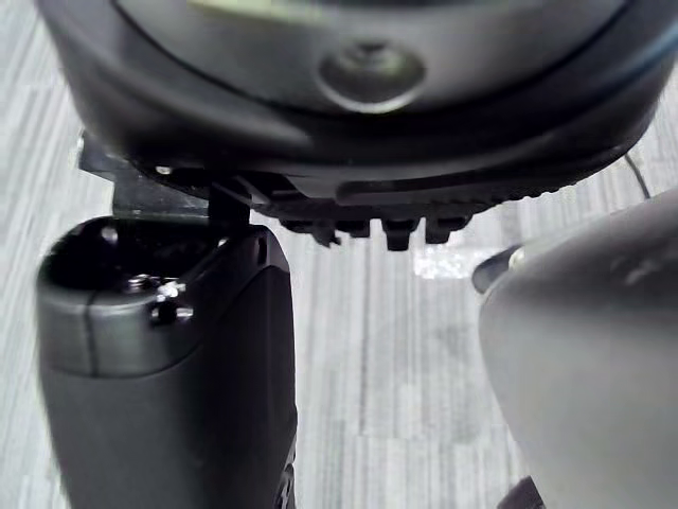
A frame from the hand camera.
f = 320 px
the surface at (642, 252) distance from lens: 4.3 inches
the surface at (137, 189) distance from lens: 2.4 inches
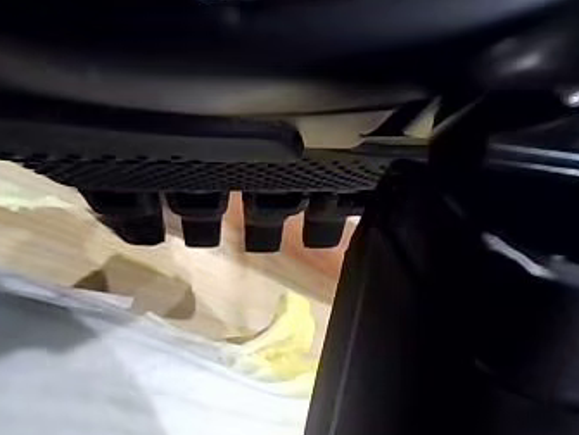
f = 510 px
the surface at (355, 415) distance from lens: 2.3 inches
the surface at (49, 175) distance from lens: 3.2 inches
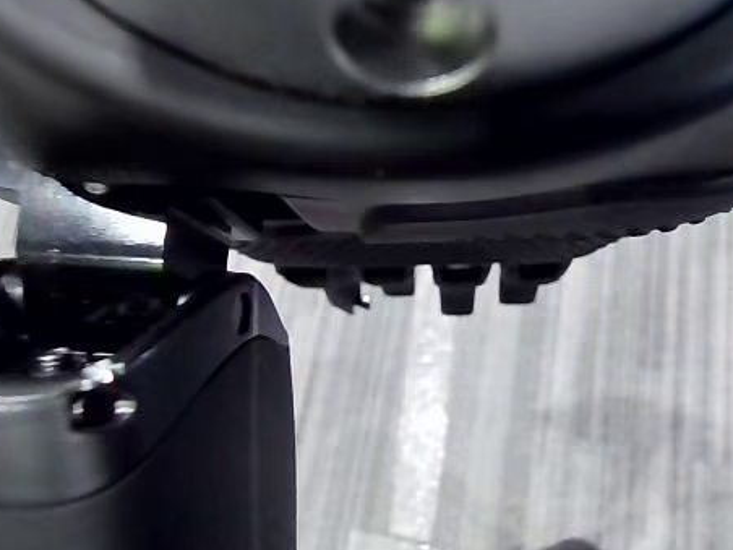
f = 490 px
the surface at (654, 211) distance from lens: 2.6 inches
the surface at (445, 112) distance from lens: 2.0 inches
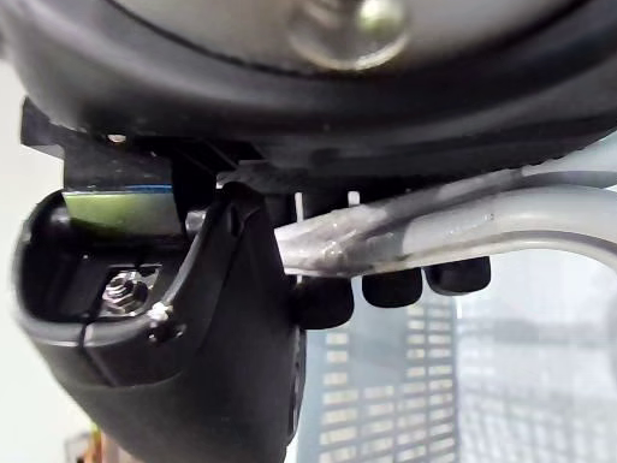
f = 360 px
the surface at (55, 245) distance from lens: 2.4 inches
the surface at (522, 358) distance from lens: 11.8 inches
